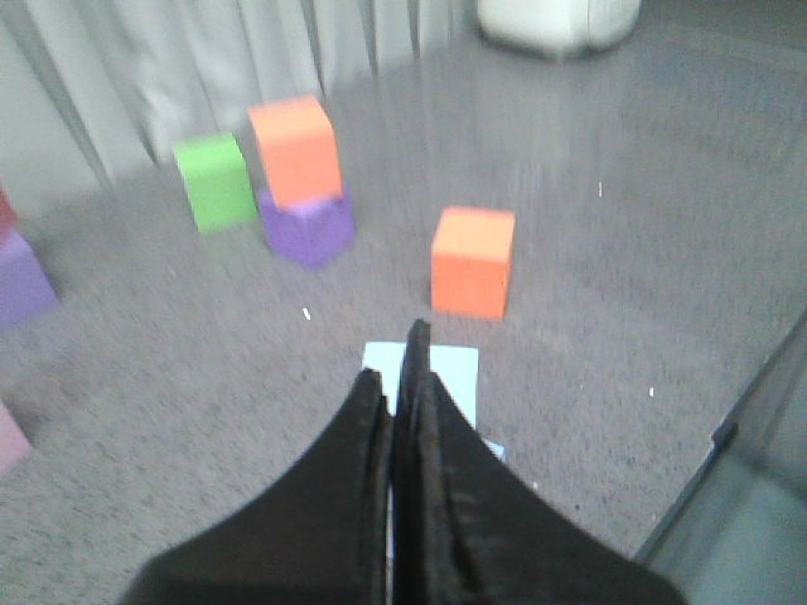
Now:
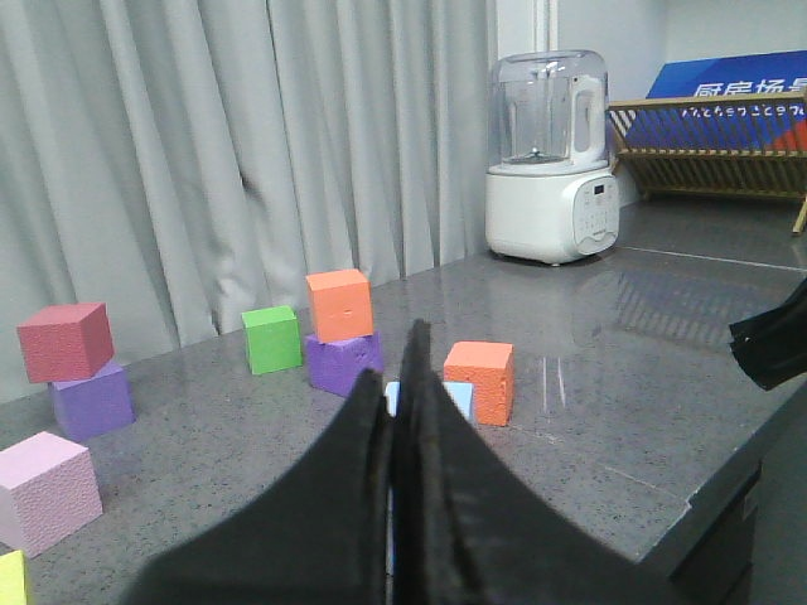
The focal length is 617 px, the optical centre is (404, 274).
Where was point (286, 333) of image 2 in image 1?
[234, 177]
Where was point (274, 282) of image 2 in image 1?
[214, 90]
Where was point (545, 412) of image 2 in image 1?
[547, 299]
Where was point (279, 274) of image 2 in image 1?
[219, 79]
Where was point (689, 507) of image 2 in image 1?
[711, 446]
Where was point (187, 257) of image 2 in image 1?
[93, 69]
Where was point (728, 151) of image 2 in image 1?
out of view
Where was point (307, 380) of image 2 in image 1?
[265, 242]
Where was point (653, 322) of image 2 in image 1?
[676, 153]
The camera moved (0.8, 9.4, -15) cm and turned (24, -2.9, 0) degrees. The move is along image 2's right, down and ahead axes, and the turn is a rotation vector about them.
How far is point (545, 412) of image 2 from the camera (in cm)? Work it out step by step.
Match in image 1: (547, 299)
Lens distortion: small
Corrected for the turn = (547, 299) rotated by (-24, 2.9, 0) degrees = (599, 582)
Disparity in y = 582 - 412 = 170 px
Pixels from centre = 582 - 274 = 308 px
Depth = (focal length × move down - pixels from centre × move ahead) / disparity = (617 × 9.4 - 308 × (-15)) / 170 = (5799.8 - (-4620)) / 170 = 10419.8 / 170 = 61.3 cm
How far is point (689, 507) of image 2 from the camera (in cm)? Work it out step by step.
Match in image 1: (711, 446)
Lens distortion: small
Corrected for the turn = (711, 446) rotated by (-24, 2.9, 0) degrees = (837, 797)
Disparity in y = 797 - 507 = 290 px
Pixels from centre = 797 - 274 = 523 px
Depth = (focal length × move down - pixels from centre × move ahead) / disparity = (617 × 9.4 - 523 × (-15)) / 290 = (5799.8 - (-7845)) / 290 = 13644.8 / 290 = 47.1 cm
